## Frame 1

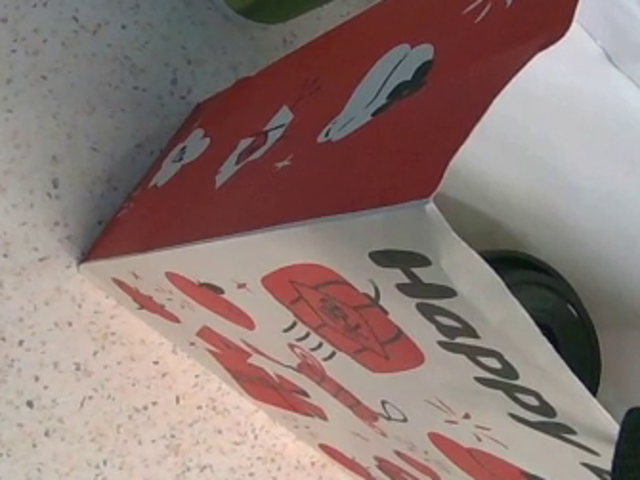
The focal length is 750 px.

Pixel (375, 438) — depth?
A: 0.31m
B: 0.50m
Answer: A
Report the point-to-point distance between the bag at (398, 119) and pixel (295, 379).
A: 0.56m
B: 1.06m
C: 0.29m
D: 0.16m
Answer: D
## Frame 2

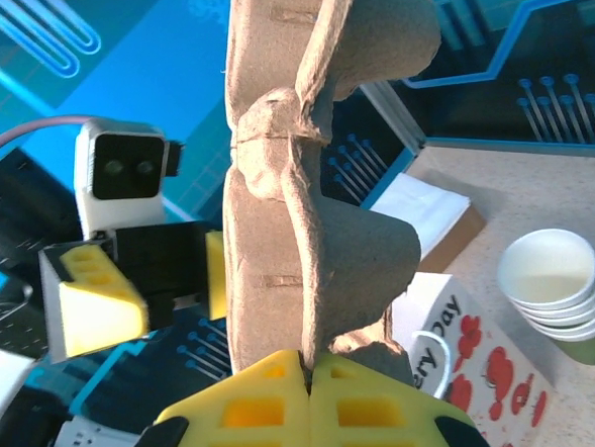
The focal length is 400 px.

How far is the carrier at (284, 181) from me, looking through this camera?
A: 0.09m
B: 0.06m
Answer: A
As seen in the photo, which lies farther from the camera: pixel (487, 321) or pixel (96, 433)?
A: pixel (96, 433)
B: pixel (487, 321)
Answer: A
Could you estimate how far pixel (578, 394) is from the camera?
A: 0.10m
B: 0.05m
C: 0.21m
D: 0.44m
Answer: D
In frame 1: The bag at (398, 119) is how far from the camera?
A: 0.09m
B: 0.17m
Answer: B
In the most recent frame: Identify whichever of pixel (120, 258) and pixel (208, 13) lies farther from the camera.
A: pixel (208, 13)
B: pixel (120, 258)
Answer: A
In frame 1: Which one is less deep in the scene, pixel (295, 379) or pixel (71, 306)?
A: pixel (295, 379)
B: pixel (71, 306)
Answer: A
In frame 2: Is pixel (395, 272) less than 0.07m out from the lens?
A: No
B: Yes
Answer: A
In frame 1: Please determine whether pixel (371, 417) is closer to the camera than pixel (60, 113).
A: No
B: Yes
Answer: B
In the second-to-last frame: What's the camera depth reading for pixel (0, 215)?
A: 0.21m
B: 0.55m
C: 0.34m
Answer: C
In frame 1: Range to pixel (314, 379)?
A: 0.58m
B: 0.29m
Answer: B
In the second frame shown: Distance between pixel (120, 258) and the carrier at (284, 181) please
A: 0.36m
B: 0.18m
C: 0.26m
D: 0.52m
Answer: B
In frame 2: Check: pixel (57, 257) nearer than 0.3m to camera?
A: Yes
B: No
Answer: A
